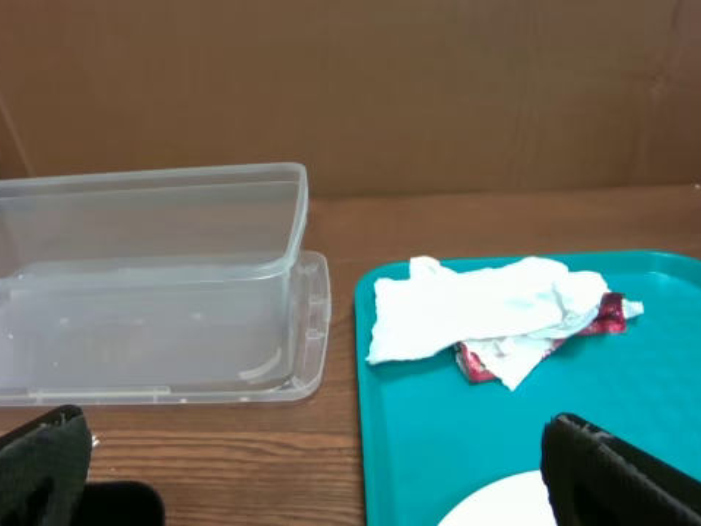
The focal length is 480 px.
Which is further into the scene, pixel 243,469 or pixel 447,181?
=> pixel 447,181
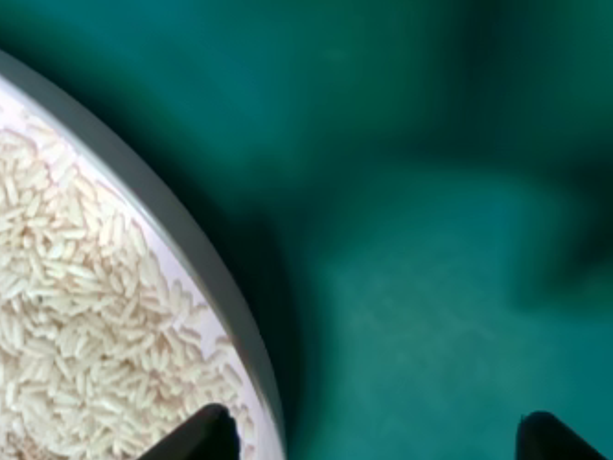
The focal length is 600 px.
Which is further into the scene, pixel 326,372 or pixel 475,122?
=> pixel 326,372
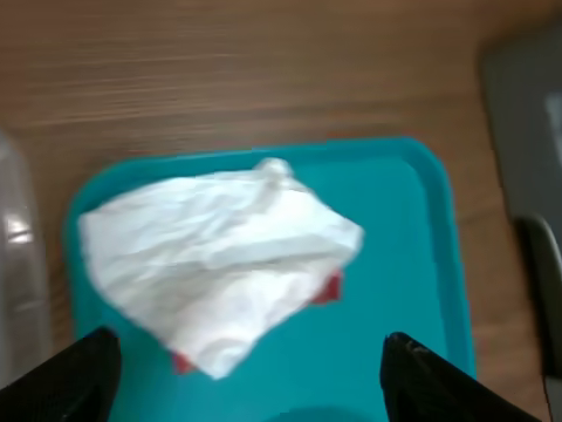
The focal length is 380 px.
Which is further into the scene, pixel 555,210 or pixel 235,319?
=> pixel 555,210
